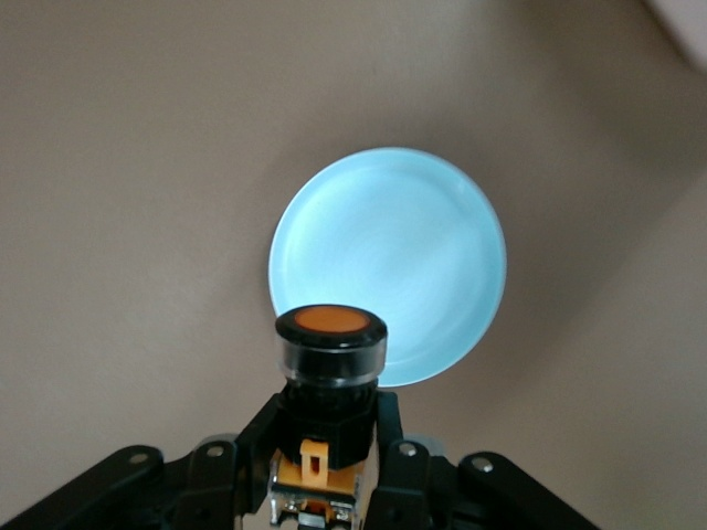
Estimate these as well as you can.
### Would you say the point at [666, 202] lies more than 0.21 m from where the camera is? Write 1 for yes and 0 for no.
1

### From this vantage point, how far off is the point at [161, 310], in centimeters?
32.8 cm.

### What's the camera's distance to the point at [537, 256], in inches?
14.6 in.

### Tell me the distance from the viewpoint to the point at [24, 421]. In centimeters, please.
32.3 cm.

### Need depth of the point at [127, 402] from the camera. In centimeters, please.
33.3 cm.

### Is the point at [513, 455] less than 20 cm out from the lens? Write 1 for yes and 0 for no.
0

